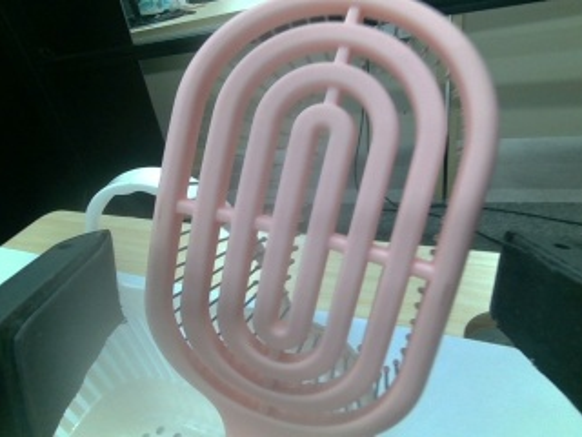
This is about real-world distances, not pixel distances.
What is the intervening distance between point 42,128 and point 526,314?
58.73 inches

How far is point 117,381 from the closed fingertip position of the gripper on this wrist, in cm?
15.8

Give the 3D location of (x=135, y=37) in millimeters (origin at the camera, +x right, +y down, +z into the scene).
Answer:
(-495, -576, 1222)

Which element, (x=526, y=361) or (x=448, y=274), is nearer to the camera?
(x=448, y=274)

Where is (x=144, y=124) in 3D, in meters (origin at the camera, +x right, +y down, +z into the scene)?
(-0.462, -0.295, 1.217)

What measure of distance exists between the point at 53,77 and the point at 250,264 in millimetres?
1406

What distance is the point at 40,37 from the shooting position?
113.8 cm

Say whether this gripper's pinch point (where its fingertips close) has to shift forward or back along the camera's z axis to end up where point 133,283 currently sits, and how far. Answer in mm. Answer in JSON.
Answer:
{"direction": "forward", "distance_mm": 60}

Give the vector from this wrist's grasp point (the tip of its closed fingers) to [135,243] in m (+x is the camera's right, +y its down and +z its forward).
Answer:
(-0.174, 0.021, 0.314)

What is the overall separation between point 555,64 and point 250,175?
125.9 centimetres

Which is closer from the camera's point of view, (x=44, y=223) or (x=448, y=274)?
(x=448, y=274)

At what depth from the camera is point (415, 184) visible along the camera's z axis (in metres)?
0.09

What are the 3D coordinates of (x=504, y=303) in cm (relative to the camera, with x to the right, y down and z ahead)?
(4.6, 1.8, 8.8)

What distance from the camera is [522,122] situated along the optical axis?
1.18m

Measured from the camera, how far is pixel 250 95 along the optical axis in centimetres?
8.9

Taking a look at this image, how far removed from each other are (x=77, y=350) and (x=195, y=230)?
0.130ft

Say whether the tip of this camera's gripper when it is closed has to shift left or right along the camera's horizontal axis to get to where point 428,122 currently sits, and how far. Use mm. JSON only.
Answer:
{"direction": "right", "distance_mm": 27}

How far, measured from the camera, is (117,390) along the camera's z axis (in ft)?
0.69

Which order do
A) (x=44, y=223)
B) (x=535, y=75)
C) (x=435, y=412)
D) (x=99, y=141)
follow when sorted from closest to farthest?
1. (x=435, y=412)
2. (x=44, y=223)
3. (x=535, y=75)
4. (x=99, y=141)

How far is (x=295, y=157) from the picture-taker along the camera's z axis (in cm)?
9.2

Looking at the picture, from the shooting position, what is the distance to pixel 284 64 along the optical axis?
0.09 m

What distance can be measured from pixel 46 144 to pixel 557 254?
1515 millimetres

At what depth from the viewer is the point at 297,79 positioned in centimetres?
9.0

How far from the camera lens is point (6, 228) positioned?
49.34 inches

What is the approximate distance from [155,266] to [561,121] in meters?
1.34

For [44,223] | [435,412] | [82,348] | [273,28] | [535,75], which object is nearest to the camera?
[82,348]

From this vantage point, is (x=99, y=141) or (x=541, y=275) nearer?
(x=541, y=275)
